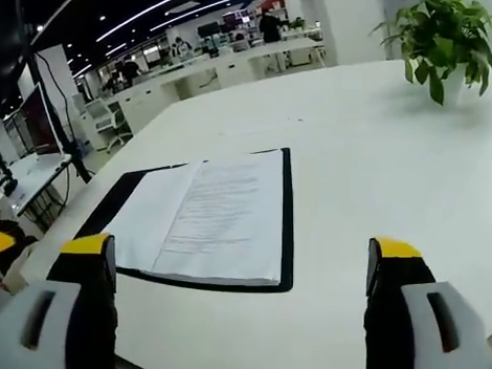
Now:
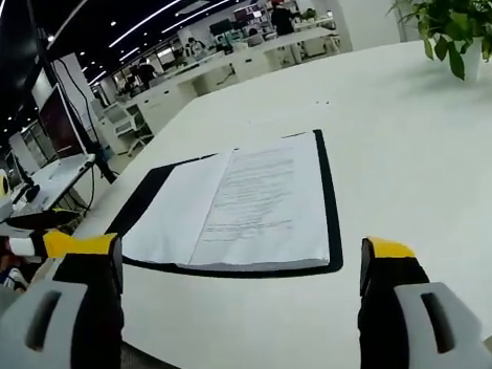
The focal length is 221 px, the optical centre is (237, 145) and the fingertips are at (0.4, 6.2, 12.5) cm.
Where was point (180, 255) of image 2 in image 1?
[143, 262]
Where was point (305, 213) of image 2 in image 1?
[262, 232]
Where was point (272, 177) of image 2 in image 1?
[236, 194]
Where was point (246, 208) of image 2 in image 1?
[208, 222]
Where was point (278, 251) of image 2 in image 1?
[233, 268]
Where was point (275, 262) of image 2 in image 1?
[229, 278]
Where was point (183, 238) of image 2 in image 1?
[147, 246]
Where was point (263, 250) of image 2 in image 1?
[219, 265]
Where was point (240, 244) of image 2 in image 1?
[199, 258]
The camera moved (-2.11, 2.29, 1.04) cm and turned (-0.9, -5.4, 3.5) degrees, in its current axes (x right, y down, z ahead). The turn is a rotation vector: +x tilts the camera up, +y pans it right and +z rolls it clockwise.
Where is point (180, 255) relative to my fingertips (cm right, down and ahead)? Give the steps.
Match in image 1: (143, 262)
Lens distortion: too large to triangulate
Depth by eye: about 29.3 cm
Right of the camera: about -8.4 cm
Down from the camera: about 16.2 cm
Offset = (right, down, depth) - fingertips = (-8.4, 16.2, 29.3) - (0.4, 6.2, 12.5) = (-8.8, 10.0, 16.8) cm
Between the fingers? no
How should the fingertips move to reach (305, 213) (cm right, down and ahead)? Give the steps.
Match in image 1: (262, 232)
Lens distortion: too large to triangulate
Depth by eye: about 27.4 cm
Right of the camera: about 9.0 cm
Down from the camera: about 8.9 cm
Offset = (right, down, depth) - fingertips = (9.0, 8.9, 27.4) - (0.4, 6.2, 12.5) = (8.6, 2.7, 14.9) cm
Between the fingers? no
